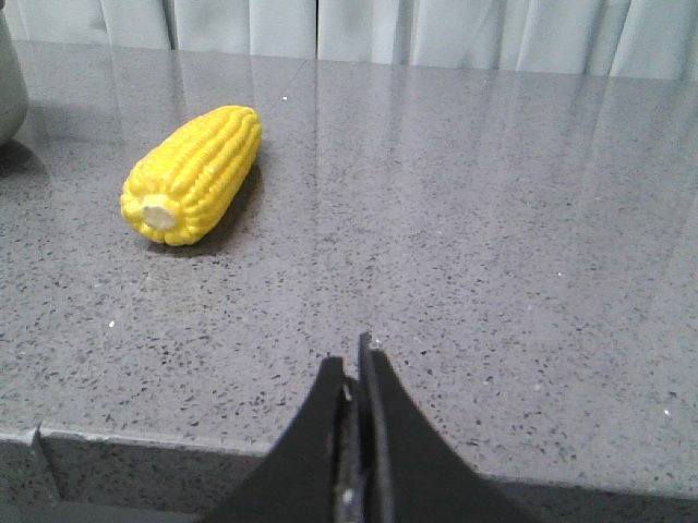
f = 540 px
- Work out how far the surface at (267, 356) is from the surface at (25, 389). Answer in a sentence.
- The surface at (267, 356) and the surface at (25, 389) sit about 90 mm from each other.
- how far apart the surface at (538, 151) and the surface at (644, 190)
Answer in a sentence.
- distance from the surface at (538, 151) to the surface at (644, 190) is roughly 91 mm
- Which is further into the scene, the surface at (538, 151) or the surface at (267, 356)? Answer in a sentence.
- Between the surface at (538, 151) and the surface at (267, 356), the greater distance from the camera belongs to the surface at (538, 151).
